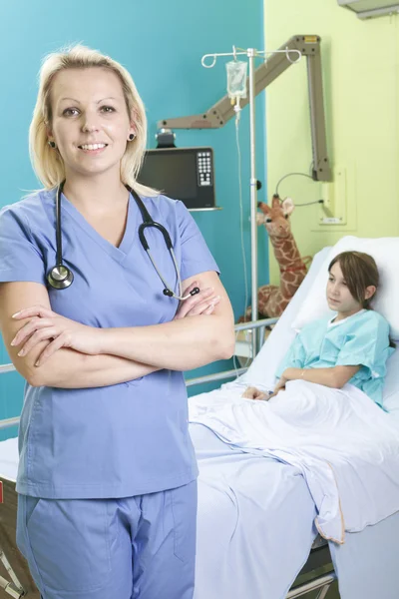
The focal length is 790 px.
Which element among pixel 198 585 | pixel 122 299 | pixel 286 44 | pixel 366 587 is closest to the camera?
pixel 122 299

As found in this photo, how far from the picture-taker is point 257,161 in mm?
4176

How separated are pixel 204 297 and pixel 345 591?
44.0 inches

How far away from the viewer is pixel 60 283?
1.38 m

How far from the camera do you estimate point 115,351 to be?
4.49ft

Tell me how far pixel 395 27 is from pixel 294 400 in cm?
188

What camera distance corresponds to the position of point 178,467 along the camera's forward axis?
4.70 feet

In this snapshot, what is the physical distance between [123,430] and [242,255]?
2.82m

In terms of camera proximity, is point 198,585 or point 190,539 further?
point 198,585

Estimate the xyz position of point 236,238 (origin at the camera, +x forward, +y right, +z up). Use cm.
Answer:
(412, 20, 32)

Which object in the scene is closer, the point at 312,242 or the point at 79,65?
the point at 79,65

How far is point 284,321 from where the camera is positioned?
10.5 ft

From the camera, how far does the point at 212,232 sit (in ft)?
13.2

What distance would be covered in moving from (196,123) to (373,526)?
82.0 inches

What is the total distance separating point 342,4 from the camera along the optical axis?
340 cm

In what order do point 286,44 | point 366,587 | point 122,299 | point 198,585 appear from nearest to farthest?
point 122,299 → point 198,585 → point 366,587 → point 286,44

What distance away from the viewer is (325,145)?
375 centimetres

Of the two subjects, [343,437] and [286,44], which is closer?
[343,437]

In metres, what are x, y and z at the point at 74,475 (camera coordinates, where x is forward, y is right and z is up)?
(1.35, -0.21, -0.30)

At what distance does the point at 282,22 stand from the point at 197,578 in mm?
2983

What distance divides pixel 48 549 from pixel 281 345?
185cm

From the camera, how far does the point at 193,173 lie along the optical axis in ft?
11.5

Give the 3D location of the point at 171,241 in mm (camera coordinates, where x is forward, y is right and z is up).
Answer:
(1548, -56, 115)
